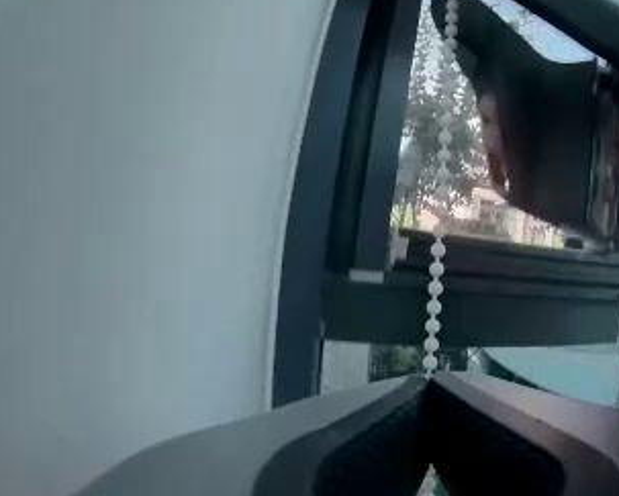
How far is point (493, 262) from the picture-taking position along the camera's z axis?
275mm

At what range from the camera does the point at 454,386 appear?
0.280ft

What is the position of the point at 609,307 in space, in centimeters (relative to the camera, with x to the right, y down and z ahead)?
(36.5, 8.4, 26.2)

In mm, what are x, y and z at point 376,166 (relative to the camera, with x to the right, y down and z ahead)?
(60, -77, 277)

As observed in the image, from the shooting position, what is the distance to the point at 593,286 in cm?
26.2

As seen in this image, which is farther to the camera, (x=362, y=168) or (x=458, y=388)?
(x=362, y=168)

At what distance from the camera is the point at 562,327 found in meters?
0.27

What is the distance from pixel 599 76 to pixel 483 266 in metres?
0.22

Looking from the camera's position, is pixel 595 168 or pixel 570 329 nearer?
pixel 595 168

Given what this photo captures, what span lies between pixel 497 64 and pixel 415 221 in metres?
0.20

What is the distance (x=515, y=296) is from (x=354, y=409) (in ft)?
0.92

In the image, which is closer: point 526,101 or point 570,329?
point 526,101

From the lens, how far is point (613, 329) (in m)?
0.27

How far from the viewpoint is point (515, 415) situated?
0.06 m

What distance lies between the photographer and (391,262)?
0.932 ft

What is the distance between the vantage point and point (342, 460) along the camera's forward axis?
6.7 cm

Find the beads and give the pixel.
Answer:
[436, 262]

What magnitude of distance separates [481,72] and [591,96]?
0.05 metres
